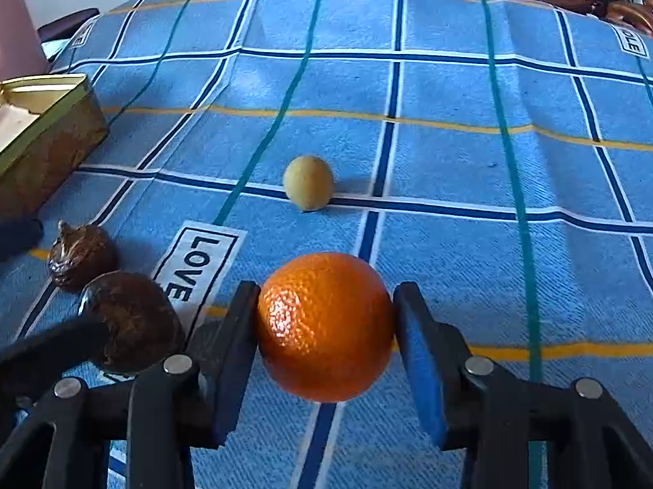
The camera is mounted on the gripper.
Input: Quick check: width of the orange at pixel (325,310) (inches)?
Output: Just about 1.5in.
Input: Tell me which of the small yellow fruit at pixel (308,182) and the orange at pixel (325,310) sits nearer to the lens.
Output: The closer one is the orange.
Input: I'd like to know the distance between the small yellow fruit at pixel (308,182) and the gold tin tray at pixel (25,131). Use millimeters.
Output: Roughly 192mm in a straight line.
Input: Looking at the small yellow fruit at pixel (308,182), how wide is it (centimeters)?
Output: About 2.6cm.
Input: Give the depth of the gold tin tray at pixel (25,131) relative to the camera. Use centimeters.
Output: 19.2cm.
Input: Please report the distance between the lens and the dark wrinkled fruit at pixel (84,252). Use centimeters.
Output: The dark wrinkled fruit at pixel (84,252) sits about 15.6cm away.
